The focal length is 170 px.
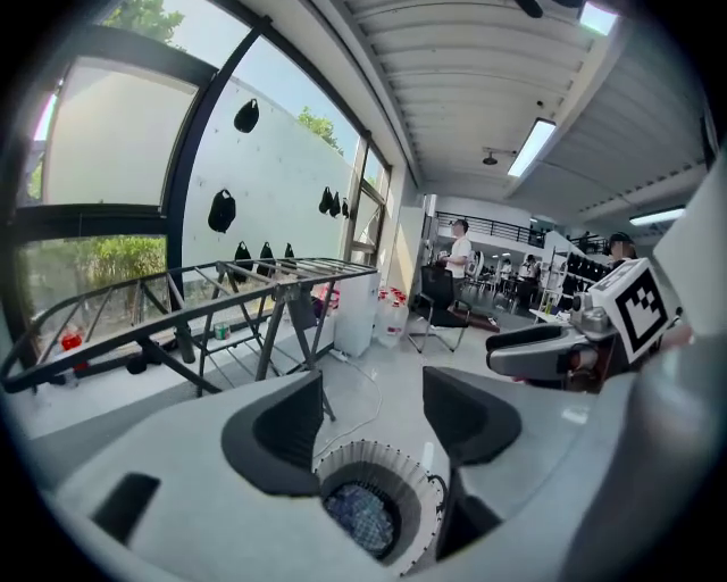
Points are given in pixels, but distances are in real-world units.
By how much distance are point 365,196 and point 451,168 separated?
6.055 ft

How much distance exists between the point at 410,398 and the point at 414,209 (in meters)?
2.435

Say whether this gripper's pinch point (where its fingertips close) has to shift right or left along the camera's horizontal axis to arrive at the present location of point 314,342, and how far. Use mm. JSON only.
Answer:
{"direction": "left", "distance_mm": 214}

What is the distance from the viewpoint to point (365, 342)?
5.444 feet

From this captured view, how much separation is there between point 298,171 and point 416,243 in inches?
74.00

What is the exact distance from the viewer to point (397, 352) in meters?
1.755

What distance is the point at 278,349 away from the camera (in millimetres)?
966

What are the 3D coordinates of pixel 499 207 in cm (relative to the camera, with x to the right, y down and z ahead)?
(527.4, -321.2, 551.6)

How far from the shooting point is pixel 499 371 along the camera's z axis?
133mm

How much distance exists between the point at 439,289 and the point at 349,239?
48.46 inches

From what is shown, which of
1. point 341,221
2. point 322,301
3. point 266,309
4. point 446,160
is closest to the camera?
point 266,309

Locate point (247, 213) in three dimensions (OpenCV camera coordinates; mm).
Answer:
(-768, -473, 908)

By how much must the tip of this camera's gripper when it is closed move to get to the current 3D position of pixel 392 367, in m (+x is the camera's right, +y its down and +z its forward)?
(0.221, 0.696, 1.387)

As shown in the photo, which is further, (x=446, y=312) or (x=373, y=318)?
(x=446, y=312)

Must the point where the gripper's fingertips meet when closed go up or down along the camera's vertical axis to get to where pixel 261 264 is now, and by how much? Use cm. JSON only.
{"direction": "up", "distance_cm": 15.4}

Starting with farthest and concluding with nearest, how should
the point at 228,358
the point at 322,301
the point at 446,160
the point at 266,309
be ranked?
the point at 446,160 > the point at 322,301 > the point at 266,309 > the point at 228,358

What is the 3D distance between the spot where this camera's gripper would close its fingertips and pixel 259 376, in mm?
440

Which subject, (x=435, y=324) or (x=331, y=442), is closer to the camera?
(x=331, y=442)

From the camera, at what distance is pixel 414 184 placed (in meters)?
3.020

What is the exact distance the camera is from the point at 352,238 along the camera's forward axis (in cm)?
199.9

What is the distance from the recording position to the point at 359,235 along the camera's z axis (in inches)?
90.05

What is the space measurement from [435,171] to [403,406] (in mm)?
3694

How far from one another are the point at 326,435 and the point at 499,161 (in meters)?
3.719

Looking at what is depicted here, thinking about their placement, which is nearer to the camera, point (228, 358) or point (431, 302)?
point (228, 358)

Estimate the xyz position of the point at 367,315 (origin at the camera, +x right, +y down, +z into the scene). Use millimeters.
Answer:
(-3, 254, 1529)

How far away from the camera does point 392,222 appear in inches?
102.48

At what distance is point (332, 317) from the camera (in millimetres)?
1521
